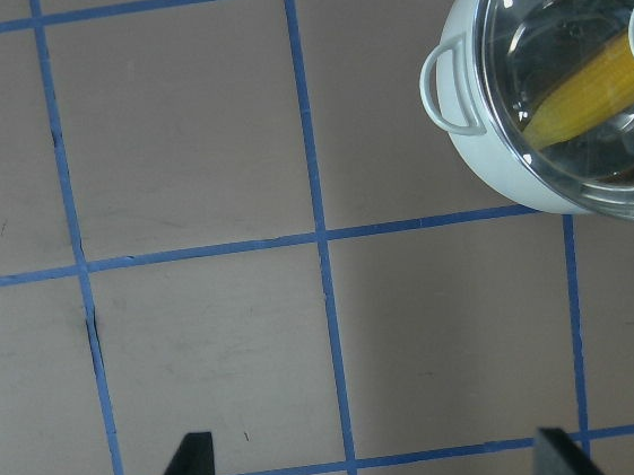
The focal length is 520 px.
the corn side-to-side offset from the gripper axis ... 21 centimeters to the right
the lid relative to gripper ... 20 centimeters to the right / 14 centimeters up / 27 centimeters forward
the corn vert. offset from the gripper axis, wrist cam ... 17 centimeters up
